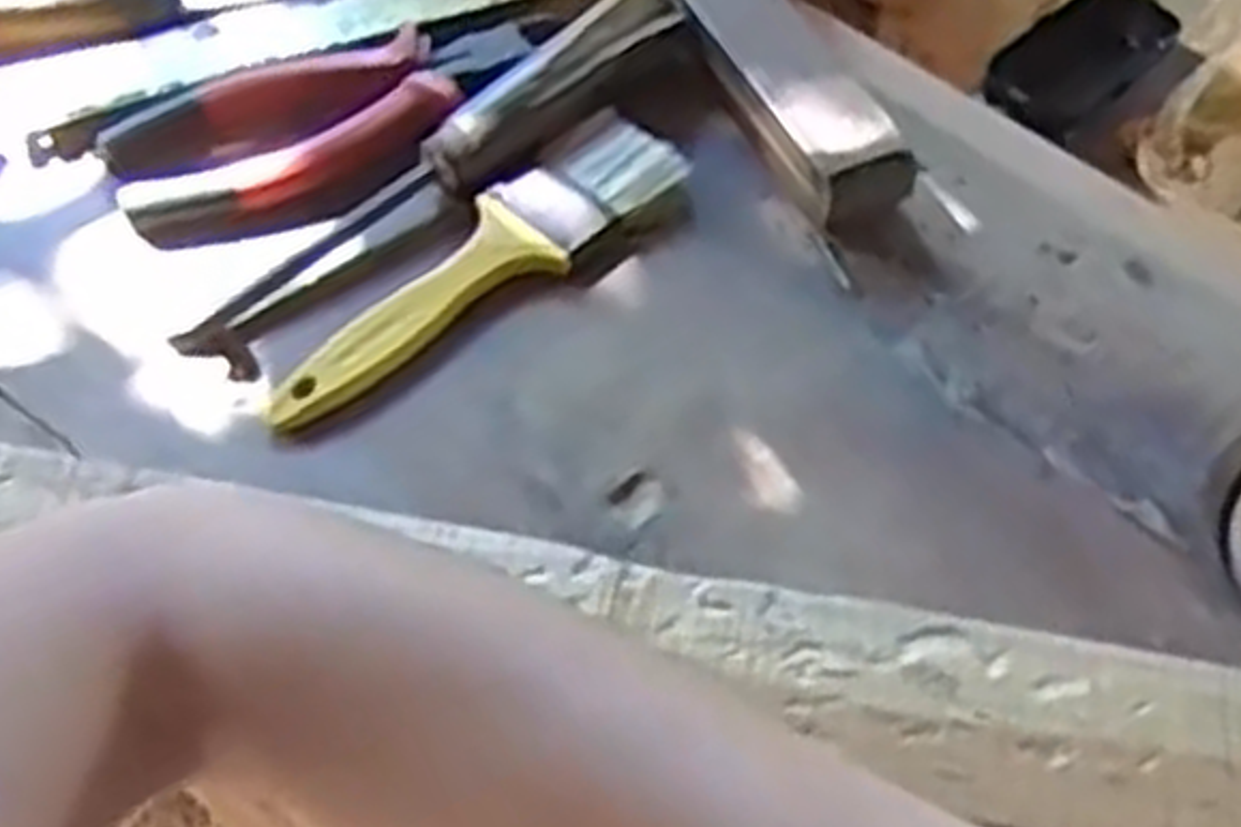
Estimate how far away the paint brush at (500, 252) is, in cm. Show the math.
Edges: (264, 412), (690, 163)
Real span across the view ≈ 17.6 cm
Apparent span = √((690 - 264)² + (412 - 163)²) = 493 px
Focal length ≈ 1620 px
Depth = focal length × real span / apparent span = 1620 × 17.6 / 493 = 57.8 cm
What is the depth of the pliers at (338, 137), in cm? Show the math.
Edges: (99, 157), (531, 46)
Real span across the view ≈ 17.1 cm
Apparent span = √((531 - 99)² + (157 - 46)²) = 446 px
Depth = focal length × real span / apparent span = 1620 × 17.1 / 446 = 62.1 cm
